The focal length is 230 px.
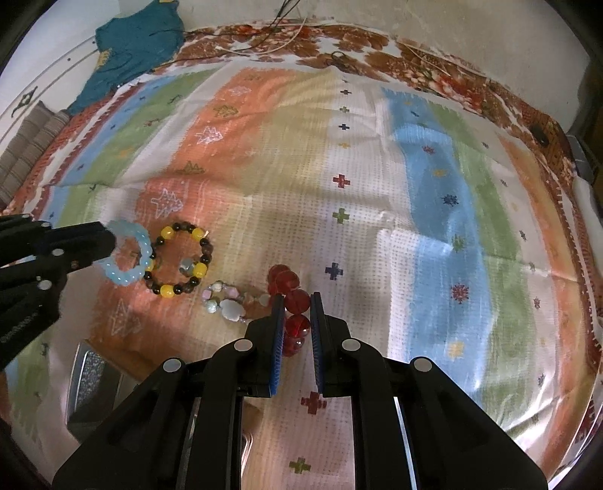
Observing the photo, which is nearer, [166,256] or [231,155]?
[166,256]

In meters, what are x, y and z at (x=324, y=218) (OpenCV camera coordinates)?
(0.023, -0.027, 0.223)

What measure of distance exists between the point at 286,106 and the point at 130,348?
1.253ft

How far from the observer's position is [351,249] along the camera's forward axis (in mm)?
211

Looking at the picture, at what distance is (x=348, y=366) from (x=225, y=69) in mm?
580

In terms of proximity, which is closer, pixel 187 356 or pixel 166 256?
pixel 187 356

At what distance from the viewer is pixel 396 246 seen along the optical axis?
0.691 feet

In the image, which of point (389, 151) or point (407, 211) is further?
point (389, 151)

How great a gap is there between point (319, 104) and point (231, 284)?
0.308 meters

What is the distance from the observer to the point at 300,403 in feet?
0.487

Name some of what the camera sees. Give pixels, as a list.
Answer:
- red bead bracelet [294,301]

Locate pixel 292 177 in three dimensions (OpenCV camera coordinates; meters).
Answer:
(-0.009, -0.077, 0.250)

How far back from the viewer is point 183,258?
204mm

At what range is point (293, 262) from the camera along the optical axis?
0.674ft

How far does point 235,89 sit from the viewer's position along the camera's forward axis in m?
0.342

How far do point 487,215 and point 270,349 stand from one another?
0.336 metres

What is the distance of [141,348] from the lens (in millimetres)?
162

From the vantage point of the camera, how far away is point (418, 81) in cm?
44.1
